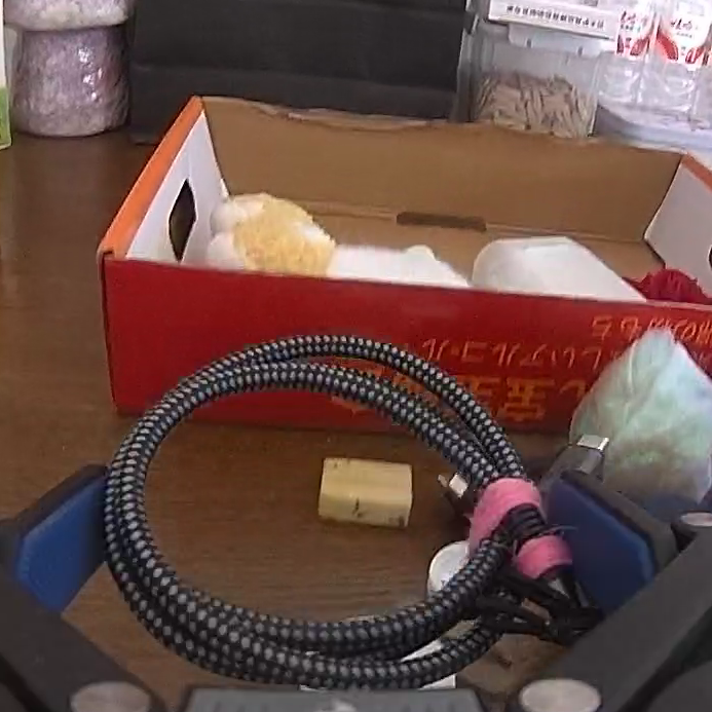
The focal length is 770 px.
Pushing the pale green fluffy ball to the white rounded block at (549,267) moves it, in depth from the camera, farther
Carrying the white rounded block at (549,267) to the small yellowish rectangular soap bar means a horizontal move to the left in the frame.
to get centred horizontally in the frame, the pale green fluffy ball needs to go left.
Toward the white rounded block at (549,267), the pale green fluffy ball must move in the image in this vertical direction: up.
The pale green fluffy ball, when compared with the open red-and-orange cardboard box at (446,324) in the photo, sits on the right.
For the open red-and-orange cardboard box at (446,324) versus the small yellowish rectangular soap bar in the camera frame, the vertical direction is up.
